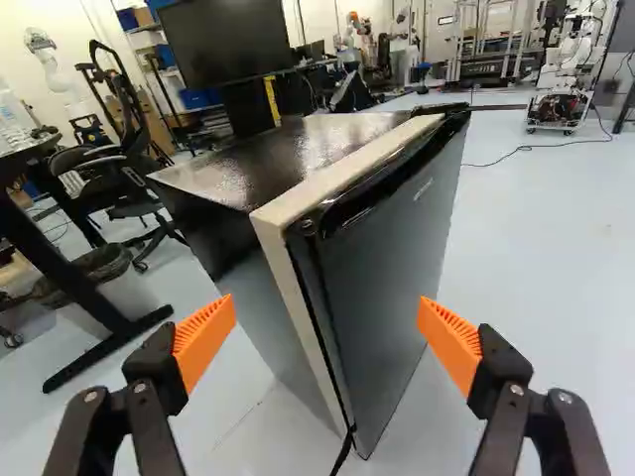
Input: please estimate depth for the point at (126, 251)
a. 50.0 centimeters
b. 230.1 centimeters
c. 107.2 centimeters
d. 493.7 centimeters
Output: c
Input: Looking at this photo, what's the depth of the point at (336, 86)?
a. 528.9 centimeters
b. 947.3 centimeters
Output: a
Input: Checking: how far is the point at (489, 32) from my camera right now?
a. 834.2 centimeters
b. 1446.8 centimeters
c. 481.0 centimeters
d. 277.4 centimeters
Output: c
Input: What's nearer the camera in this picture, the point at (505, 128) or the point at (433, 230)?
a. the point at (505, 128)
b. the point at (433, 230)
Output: b
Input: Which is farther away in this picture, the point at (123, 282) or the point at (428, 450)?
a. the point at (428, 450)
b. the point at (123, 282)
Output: b
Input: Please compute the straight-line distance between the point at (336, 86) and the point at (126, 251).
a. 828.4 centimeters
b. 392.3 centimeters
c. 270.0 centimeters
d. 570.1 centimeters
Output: d
